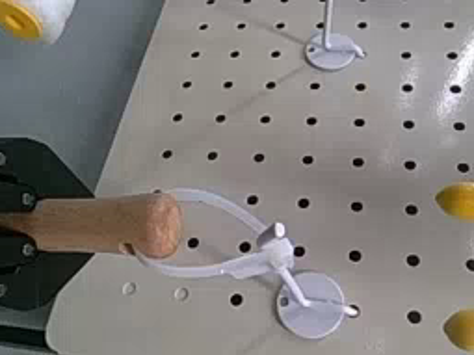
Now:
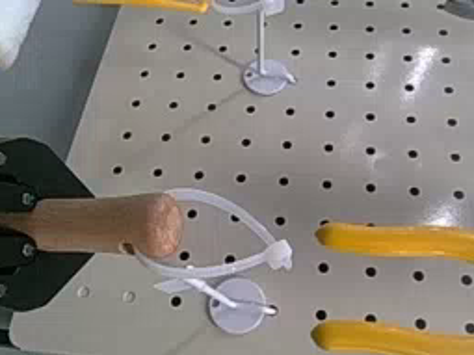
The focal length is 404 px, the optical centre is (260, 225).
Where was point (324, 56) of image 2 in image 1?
[395, 28]
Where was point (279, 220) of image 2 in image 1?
[356, 205]
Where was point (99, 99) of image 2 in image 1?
[147, 82]
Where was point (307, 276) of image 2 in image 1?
[394, 270]
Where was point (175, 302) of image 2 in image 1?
[235, 300]
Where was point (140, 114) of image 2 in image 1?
[191, 95]
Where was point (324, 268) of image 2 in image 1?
[414, 261]
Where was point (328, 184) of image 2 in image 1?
[411, 165]
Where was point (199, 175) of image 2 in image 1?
[259, 158]
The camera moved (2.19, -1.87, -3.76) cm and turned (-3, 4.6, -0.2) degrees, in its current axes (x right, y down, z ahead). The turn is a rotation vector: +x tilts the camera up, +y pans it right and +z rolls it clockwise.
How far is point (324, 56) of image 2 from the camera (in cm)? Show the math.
Match in image 1: (395, 28)
Lens distortion: small
With the camera's turn undone = (395, 28) rotated by (3, -4.6, 0.2) degrees = (364, 7)
Shift in y = 7 − 56 = -49 px
Pixels from centre = 7 − 225 = -218 px
Depth = (focal length × move down − pixels from centre × move ahead) ÷ shift = (404 × (-1.87) − (-218) × (-3.76)) ÷ (-49) = (-755.48 − 819.68) ÷ (-49) = -1575.16 ÷ (-49) = 32.1 cm
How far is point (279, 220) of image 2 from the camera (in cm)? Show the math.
Match in image 1: (356, 205)
Lens distortion: small
With the camera's turn undone = (356, 205) rotated by (3, -4.6, 0.2) degrees = (323, 184)
Shift in x = 323 − 279 = 44 px
Pixels from centre = 323 − 260 = 63 px
Depth = (focal length × move right − pixels from centre × move ahead) ÷ shift = (404 × 2.19 − 63 × (-3.76)) ÷ 44 = (884.76 − (-236.88)) ÷ 44 = 1121.64 ÷ 44 = 25.5 cm
